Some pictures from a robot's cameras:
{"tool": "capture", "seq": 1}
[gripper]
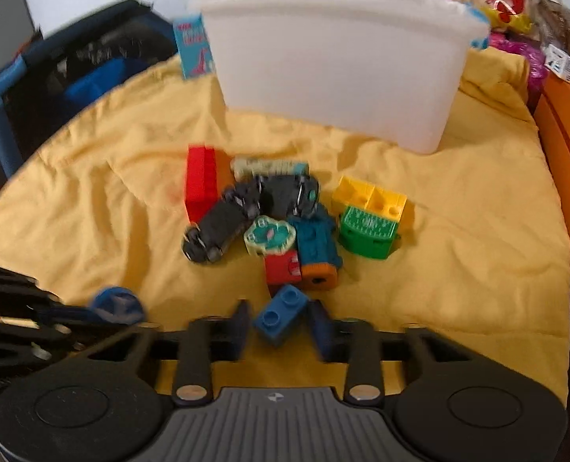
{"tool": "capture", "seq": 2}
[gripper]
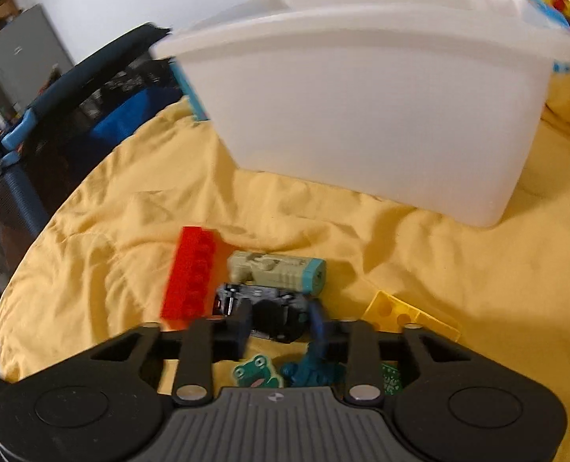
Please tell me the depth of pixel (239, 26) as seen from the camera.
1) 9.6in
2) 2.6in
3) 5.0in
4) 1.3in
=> 3) 5.0in
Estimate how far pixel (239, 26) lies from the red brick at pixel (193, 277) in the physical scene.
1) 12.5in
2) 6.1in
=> 2) 6.1in
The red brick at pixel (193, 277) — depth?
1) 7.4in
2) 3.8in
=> 1) 7.4in
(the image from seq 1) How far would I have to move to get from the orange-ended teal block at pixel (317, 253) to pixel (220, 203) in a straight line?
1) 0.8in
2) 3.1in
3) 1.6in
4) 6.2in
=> 2) 3.1in
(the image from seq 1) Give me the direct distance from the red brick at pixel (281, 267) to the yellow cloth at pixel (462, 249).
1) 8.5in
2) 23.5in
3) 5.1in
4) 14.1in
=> 3) 5.1in
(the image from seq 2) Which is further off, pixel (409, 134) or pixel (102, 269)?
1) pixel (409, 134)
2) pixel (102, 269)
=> 2) pixel (102, 269)
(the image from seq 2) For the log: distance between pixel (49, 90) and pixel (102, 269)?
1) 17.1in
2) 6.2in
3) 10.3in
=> 1) 17.1in
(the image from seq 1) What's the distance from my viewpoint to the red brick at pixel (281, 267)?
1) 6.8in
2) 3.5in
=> 1) 6.8in
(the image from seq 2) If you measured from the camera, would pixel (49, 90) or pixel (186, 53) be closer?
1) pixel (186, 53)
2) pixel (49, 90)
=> 1) pixel (186, 53)
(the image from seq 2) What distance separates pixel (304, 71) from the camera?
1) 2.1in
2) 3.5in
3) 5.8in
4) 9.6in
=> 3) 5.8in
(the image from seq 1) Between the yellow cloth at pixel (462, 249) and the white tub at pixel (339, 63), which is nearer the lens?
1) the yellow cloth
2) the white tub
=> 1) the yellow cloth
